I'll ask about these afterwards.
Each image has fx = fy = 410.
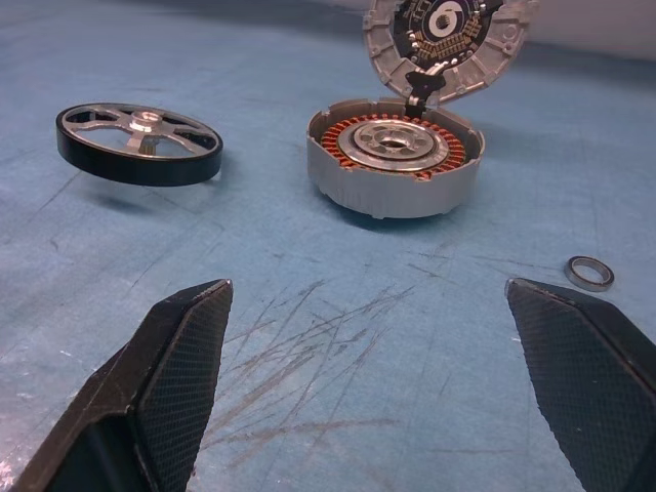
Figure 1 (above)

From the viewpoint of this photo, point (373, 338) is 7 inches away.
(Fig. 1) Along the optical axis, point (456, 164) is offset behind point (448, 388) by 3 inches.
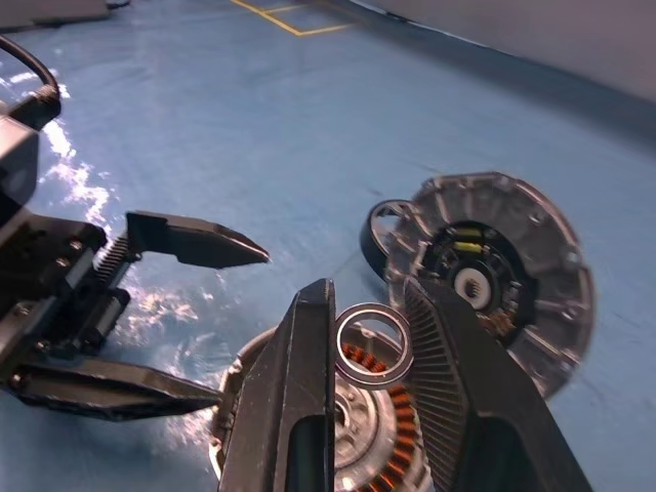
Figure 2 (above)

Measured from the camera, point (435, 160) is 15 inches away.
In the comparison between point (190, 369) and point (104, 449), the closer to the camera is point (104, 449).
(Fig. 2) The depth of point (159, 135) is 16 inches.
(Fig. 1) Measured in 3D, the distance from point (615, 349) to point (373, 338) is 4 inches.
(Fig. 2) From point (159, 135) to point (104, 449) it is 12 inches.
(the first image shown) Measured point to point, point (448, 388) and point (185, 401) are 4 inches apart.
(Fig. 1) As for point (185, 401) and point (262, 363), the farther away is point (262, 363).
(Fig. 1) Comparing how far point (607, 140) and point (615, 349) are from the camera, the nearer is point (615, 349).
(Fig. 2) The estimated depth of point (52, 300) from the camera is 6 inches.
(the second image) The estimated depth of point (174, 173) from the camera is 14 inches.
